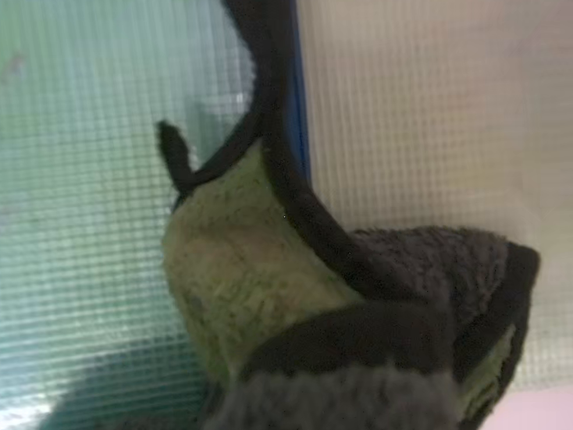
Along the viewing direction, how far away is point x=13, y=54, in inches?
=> About 4.1 in
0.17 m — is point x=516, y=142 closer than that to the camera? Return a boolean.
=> True
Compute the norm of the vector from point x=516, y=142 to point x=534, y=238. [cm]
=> About 2.9 cm
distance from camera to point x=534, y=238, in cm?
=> About 13.0 cm
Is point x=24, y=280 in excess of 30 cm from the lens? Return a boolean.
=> False
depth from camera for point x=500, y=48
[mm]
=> About 120 mm
